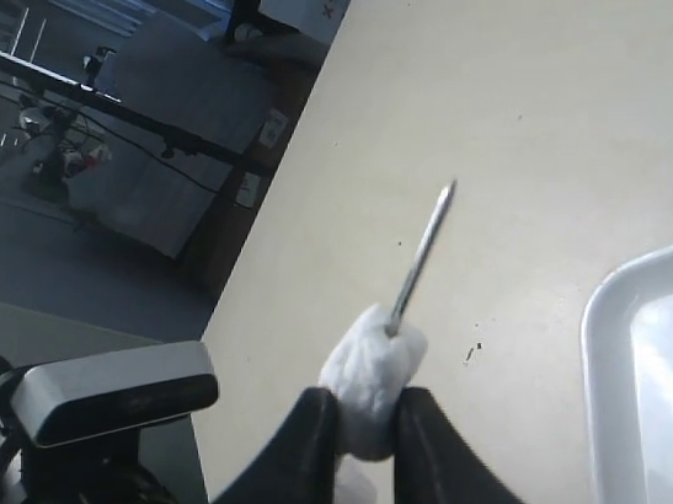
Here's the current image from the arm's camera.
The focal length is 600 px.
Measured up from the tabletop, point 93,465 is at 0.170 meters.
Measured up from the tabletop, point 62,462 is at 0.184 meters.
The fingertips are 0.159 meters off the tabletop.
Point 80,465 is 0.175 meters above the tabletop.
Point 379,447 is 0.161 meters above the tabletop.
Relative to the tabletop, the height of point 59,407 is 0.196 meters.
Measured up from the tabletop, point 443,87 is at 0.000 meters.
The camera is 0.223 meters above the tabletop.
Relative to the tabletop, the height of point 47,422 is 0.198 meters.
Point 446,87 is 0.000 meters above the tabletop.
